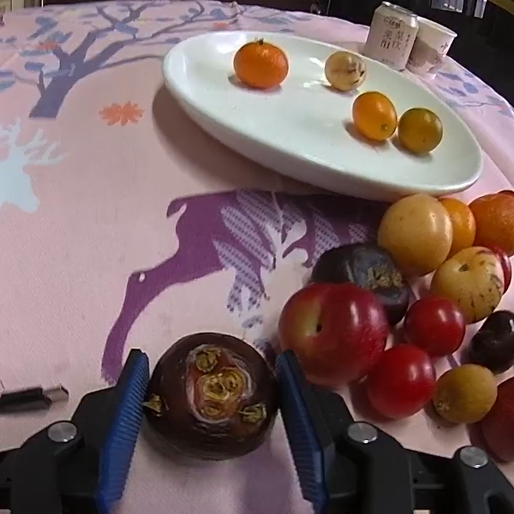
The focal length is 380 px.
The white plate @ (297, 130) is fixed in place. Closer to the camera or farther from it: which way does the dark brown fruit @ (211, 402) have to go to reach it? farther
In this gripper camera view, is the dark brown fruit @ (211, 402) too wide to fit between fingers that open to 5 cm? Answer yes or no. no
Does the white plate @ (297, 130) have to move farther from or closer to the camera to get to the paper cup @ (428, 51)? farther
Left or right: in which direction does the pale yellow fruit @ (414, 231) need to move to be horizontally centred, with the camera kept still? left
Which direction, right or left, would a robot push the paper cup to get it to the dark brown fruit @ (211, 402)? left
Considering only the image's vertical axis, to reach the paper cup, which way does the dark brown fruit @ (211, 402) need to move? up
